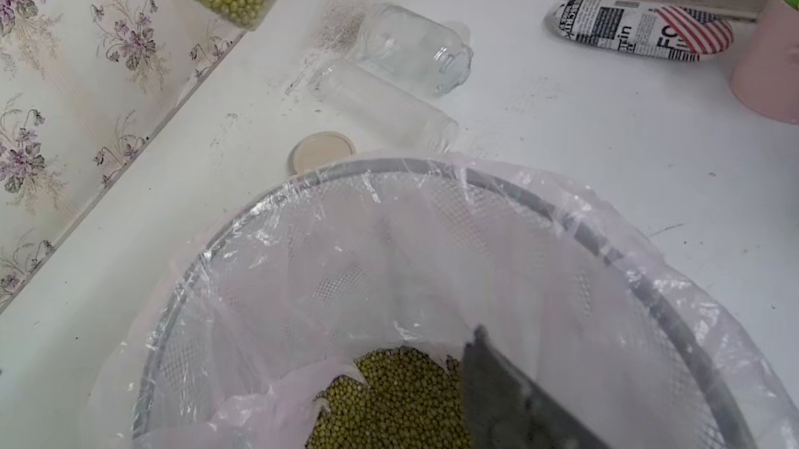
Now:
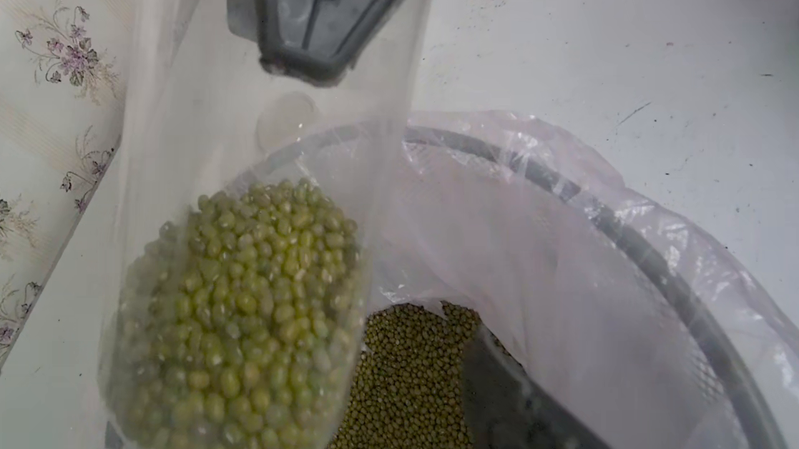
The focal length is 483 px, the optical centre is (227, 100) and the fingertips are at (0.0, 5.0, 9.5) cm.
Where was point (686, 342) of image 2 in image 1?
[699, 409]
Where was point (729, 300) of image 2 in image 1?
[747, 376]
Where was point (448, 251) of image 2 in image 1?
[478, 295]
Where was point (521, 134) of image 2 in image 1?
[577, 197]
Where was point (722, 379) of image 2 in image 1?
[728, 443]
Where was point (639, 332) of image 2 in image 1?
[655, 394]
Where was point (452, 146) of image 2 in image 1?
[510, 195]
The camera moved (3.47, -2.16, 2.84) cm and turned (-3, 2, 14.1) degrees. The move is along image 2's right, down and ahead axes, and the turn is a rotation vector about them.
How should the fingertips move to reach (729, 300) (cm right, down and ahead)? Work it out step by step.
In image 1: (747, 376)
Lens distortion: small, but non-square pixels can throw off triangulation
Depth ~ 14.3 cm
Right of the camera ~ 14.9 cm
Down from the camera ~ 5.6 cm
Offset = (right, down, depth) - fingertips = (14.9, 5.6, 14.3) - (0.0, 5.0, 9.5) = (14.9, 0.6, 4.8) cm
Between the fingers? no
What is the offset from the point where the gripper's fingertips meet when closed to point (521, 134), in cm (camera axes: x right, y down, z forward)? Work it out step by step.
In image 1: (577, 197)
Lens distortion: small, but non-square pixels can throw off triangulation
Depth ~ 19.4 cm
Right of the camera = (x - centre x) * depth / focal length = (521 - 227) * 19.4 / 483 = 11.8 cm
Down from the camera = (y - centre y) * depth / focal length = (134 - 100) * 19.4 / 483 = 1.4 cm
Offset = (right, down, depth) - fingertips = (11.8, 1.4, 19.4) - (0.0, 5.0, 9.5) = (11.8, -3.6, 9.9) cm
Between the fingers? no
